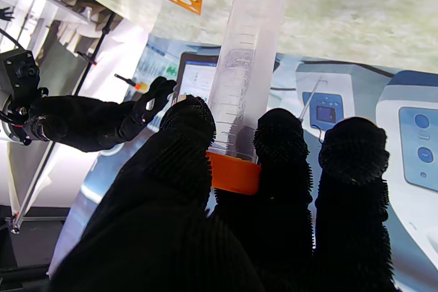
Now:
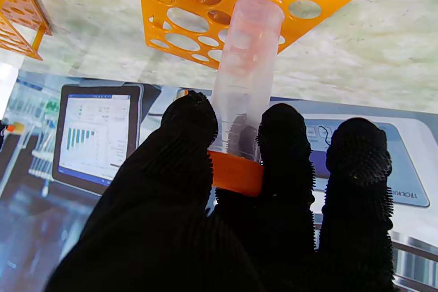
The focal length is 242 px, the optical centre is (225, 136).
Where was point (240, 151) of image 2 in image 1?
moved
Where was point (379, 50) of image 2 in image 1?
out of view
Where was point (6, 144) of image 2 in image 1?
[132, 100]
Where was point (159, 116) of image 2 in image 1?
[276, 89]
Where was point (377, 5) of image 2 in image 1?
out of view
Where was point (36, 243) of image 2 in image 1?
hidden
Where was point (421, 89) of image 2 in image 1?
out of view
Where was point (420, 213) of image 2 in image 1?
out of view
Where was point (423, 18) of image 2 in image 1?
out of view
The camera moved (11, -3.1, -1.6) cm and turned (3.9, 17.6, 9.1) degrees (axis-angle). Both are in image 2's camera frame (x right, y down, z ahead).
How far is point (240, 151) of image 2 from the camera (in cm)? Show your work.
In image 1: it moved, so can't triangulate
Estimated depth ≈ 12.5 cm
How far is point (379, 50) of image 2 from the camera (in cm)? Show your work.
In image 1: out of view, so can't triangulate
Estimated depth ≈ 23.6 cm
